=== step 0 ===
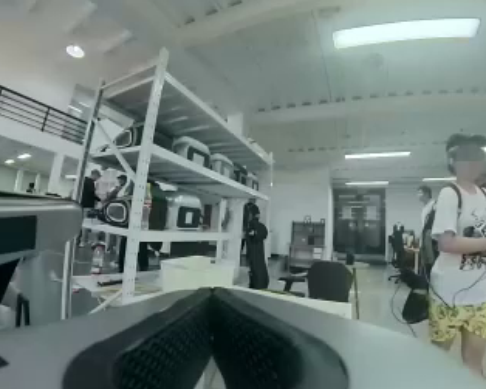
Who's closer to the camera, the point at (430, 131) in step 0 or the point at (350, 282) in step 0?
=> point at (350, 282) in step 0
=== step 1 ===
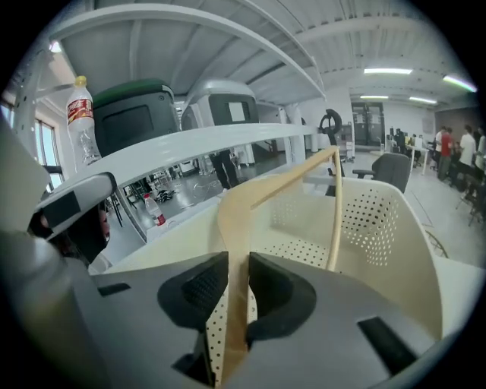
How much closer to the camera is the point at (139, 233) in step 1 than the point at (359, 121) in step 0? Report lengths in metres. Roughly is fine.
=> 3.0
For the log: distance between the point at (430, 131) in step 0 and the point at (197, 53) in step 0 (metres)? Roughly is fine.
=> 4.1
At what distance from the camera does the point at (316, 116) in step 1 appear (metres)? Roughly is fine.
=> 3.2
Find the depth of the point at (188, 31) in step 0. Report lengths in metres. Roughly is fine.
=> 1.8
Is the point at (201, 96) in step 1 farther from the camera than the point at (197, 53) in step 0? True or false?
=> False.
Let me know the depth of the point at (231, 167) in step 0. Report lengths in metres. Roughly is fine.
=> 2.0
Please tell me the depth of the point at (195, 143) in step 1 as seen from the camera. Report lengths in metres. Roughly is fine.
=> 0.2
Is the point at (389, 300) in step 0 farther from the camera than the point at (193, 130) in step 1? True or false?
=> True.
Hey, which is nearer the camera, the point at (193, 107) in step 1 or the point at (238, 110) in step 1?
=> point at (193, 107) in step 1
